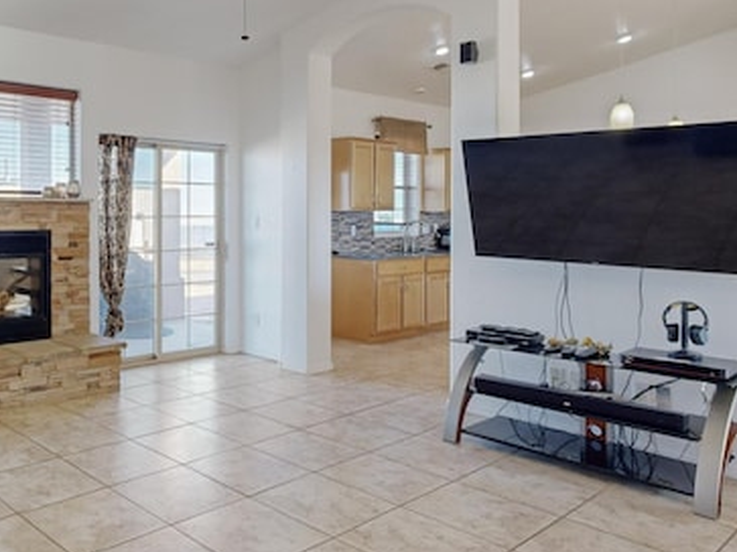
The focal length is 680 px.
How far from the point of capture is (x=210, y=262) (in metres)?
6.72

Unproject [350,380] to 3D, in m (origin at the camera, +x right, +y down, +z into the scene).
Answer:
(-0.16, 0.88, 5.91)

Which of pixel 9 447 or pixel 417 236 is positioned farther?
pixel 417 236

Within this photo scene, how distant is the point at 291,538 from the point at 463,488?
1.02 metres

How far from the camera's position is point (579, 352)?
3958mm

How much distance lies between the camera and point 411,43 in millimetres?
6705

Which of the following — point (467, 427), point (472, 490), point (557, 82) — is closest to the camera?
point (472, 490)

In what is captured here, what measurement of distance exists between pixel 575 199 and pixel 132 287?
160 inches

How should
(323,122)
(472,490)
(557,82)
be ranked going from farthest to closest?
(557,82) > (323,122) > (472,490)

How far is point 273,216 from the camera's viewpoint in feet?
21.0

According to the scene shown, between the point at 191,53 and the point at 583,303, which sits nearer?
the point at 583,303

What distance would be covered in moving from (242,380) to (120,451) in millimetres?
1765

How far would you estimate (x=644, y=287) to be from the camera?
13.3 feet

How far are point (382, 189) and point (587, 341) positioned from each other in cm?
429

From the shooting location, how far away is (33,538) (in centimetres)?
307

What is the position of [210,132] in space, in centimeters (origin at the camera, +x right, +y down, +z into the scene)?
(-155, -140, 649)

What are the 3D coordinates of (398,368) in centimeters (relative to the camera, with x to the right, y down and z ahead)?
(28, 84, 641)

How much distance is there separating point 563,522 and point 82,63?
4.98 meters

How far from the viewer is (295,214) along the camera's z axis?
6071mm

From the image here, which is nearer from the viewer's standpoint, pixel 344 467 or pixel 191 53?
pixel 344 467

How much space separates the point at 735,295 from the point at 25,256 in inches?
199

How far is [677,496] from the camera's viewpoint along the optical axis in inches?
141

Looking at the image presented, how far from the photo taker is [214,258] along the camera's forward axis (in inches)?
265
